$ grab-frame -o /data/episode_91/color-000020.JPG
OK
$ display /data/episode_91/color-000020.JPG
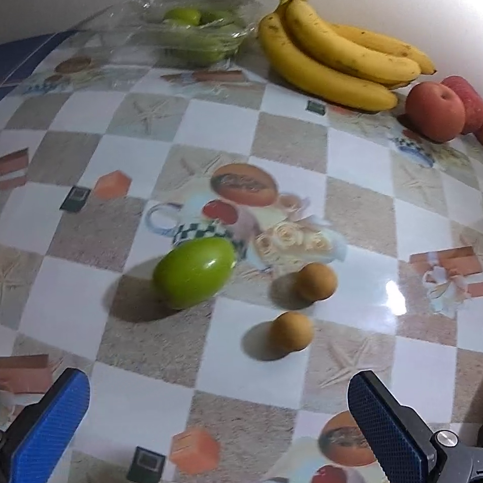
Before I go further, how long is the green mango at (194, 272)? It's about 0.055 m long.
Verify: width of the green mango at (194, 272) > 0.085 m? No
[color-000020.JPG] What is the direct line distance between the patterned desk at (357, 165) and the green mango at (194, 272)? About 0.185 m.
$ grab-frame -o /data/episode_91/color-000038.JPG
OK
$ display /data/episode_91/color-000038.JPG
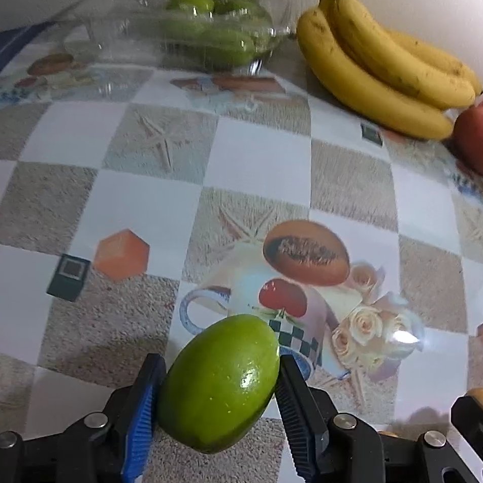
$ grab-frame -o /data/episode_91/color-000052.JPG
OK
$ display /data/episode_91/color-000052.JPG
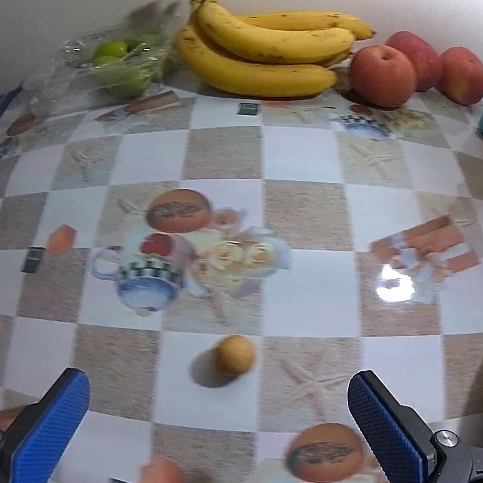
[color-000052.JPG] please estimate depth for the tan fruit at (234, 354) The tan fruit at (234, 354) sits about 0.172 m away.
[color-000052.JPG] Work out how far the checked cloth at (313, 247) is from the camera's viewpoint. Maybe 0.214 m.
